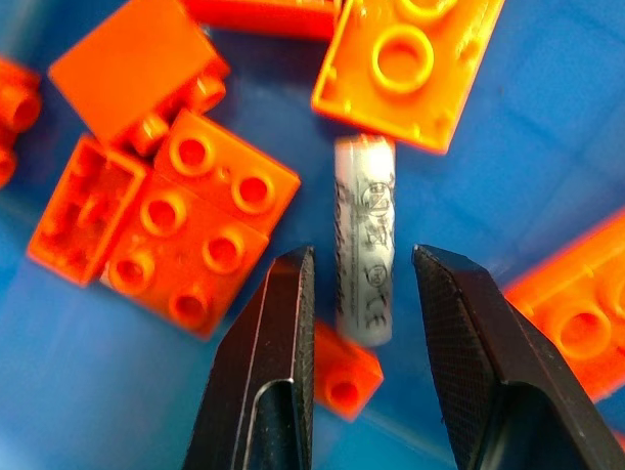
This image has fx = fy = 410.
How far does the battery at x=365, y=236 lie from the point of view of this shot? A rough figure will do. ~0.09 m
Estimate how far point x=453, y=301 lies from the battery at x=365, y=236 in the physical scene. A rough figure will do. ~0.03 m
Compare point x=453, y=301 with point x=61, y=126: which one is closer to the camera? Point x=453, y=301
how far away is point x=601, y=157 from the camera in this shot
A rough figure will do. ~0.10 m
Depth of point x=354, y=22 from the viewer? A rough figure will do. ~0.08 m
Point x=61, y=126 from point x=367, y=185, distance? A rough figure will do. ~0.08 m
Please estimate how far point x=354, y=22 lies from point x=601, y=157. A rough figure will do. ~0.07 m
